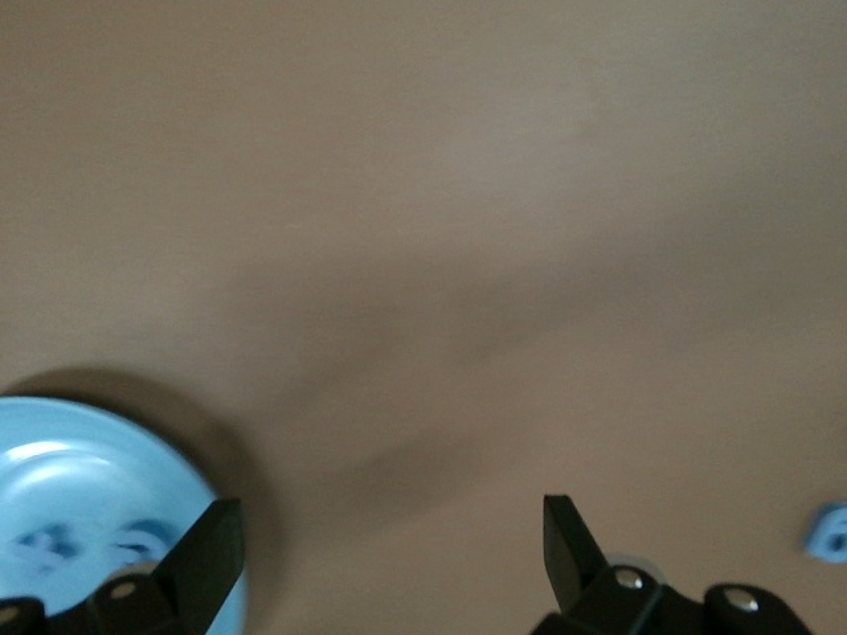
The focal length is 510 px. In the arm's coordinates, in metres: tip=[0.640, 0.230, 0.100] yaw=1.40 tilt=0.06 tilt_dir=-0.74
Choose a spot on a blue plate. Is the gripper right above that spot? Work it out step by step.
Blue plate: at (98, 496)
Where the gripper would land: (410, 401)
Gap right in the image ≈ -0.168 m
Gap up in the image ≈ -0.051 m
Image right, in the arm's axes = (cos(yaw), sin(yaw)) = (cos(1.40), sin(1.40)) = (0.170, 0.985)
Image up, in the arm's axes = (-sin(yaw), cos(yaw)) = (-0.985, 0.170)
Move = gap right · image right + gap up · image up = -0.168 · (0.170, 0.985) + (-0.051) · (-0.985, 0.170) = (0.022, -0.174) m
New position = tip + move = (0.640, 0.230) + (0.022, -0.174) = (0.662, 0.056) m
Distance to move = √(0.022² + (-0.174)²) = 0.175 m
Lined up (within 0.02 m)? 0.175 ≥ 0.02, so no
